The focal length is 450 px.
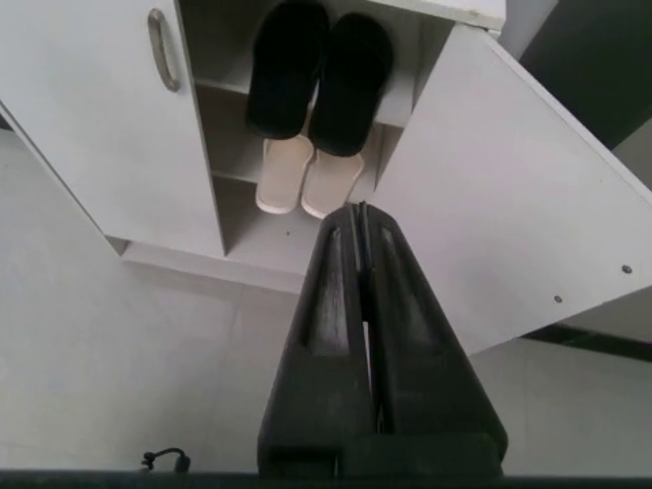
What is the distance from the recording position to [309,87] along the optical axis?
1.837ft

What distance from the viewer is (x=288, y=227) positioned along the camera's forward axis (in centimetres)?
97.0

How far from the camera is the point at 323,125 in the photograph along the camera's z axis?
0.573 m

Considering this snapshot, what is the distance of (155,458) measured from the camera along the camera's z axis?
3.028ft

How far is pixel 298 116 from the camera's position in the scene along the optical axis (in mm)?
556

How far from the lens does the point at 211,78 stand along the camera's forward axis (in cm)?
58.9
